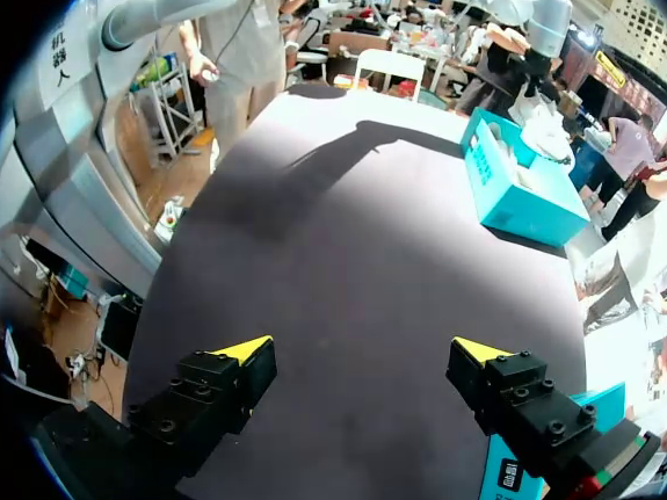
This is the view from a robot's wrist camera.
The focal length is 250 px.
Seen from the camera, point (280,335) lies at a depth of 34.9 cm.
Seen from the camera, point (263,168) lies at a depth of 53.4 cm.
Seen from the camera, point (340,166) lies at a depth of 54.8 cm.
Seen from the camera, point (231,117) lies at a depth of 88.1 cm.
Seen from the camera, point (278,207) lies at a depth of 47.6 cm.
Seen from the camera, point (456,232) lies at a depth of 46.8 cm.
